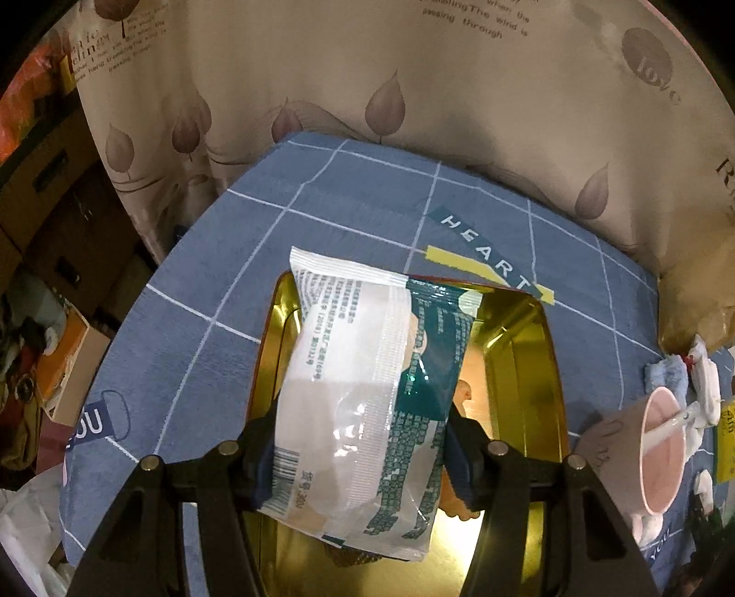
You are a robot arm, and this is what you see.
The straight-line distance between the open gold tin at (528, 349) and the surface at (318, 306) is 0.155 m.
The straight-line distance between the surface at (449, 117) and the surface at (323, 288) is 0.285 m.
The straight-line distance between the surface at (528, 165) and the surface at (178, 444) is 0.433 m.
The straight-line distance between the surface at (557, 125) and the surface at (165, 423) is 0.448 m.
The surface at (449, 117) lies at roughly 0.250 m from the camera.
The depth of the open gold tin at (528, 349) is 0.174 m.
